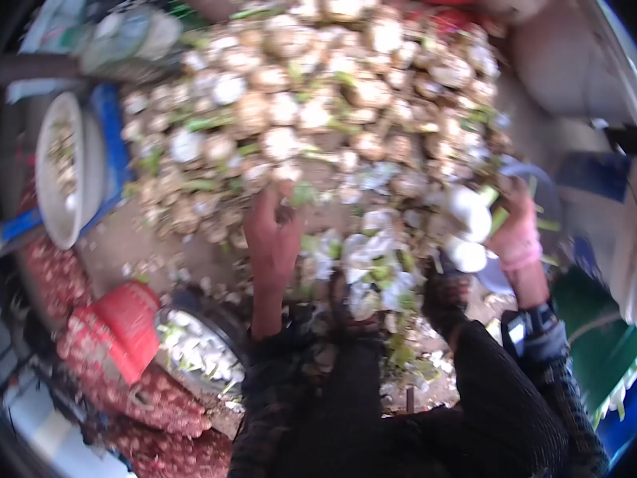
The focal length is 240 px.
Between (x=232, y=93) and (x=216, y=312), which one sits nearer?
(x=232, y=93)

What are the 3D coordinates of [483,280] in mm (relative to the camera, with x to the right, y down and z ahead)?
(297, 75, 361)

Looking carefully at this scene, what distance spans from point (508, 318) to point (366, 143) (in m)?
0.313

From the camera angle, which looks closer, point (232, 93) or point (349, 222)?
point (232, 93)

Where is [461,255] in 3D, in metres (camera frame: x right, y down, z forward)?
(0.174, 0.020, 0.260)

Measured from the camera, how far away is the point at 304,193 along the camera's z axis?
16.94 inches

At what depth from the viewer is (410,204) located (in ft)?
1.294

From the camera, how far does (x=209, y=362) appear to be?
1.643 feet

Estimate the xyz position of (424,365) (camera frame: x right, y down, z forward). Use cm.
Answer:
(24.9, 29.7, 48.0)

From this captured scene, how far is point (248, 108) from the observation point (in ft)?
0.844

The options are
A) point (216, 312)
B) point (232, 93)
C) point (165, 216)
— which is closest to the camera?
point (232, 93)

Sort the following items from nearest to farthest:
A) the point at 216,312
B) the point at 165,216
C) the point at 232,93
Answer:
1. the point at 232,93
2. the point at 165,216
3. the point at 216,312

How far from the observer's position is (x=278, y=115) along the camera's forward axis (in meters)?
0.288

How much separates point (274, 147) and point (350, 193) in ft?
0.526

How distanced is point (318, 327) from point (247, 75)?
47.4cm

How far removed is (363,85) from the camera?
28.8cm

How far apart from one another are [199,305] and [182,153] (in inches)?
13.05

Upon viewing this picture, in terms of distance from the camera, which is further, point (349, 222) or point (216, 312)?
point (216, 312)

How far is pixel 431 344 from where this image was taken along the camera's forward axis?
0.511 m

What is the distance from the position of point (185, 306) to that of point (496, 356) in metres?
0.581

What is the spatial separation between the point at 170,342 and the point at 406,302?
0.567m

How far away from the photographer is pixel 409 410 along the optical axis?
0.487m

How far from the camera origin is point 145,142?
37.2 centimetres
